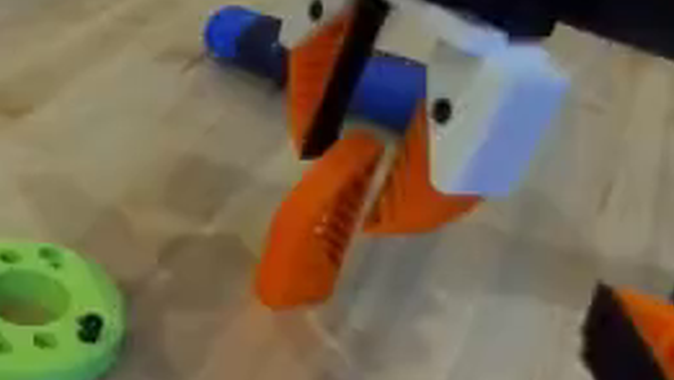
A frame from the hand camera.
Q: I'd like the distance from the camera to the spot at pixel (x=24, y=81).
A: ~0.585 m.
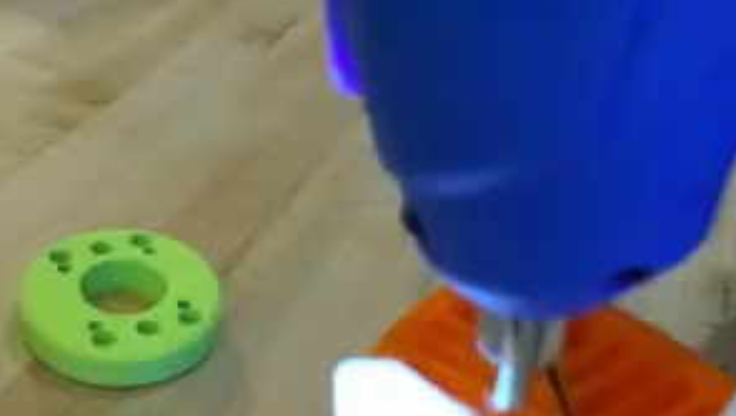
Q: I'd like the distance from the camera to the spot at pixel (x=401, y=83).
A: ~0.092 m.
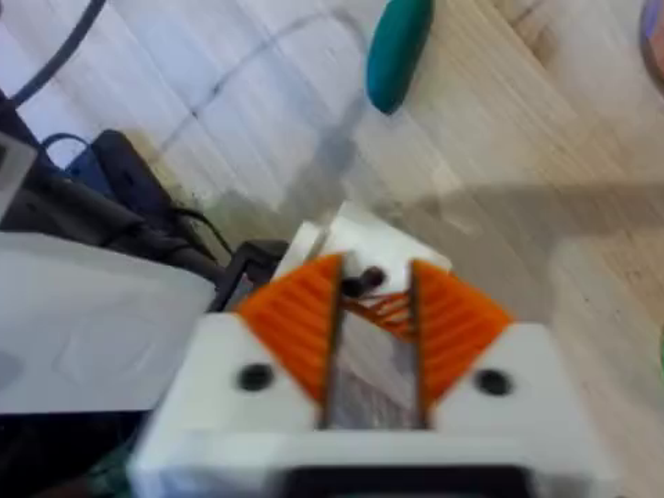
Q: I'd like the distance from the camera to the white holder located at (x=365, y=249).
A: ~0.211 m.
